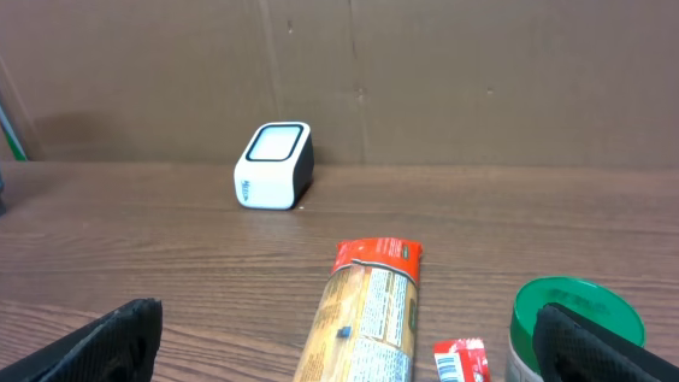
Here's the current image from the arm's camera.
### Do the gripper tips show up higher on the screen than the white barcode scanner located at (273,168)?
no

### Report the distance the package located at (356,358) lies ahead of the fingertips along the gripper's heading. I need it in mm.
119mm

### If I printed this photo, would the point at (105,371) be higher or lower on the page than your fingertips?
lower

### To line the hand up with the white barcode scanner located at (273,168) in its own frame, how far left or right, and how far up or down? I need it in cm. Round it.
left 10cm / down 13cm

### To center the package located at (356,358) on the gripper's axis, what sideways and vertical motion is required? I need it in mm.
right 5mm / down 151mm

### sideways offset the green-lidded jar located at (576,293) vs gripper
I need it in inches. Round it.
right 5in

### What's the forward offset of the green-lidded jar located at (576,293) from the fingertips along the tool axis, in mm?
112mm

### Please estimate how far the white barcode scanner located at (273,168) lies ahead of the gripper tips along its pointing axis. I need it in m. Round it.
0.41m

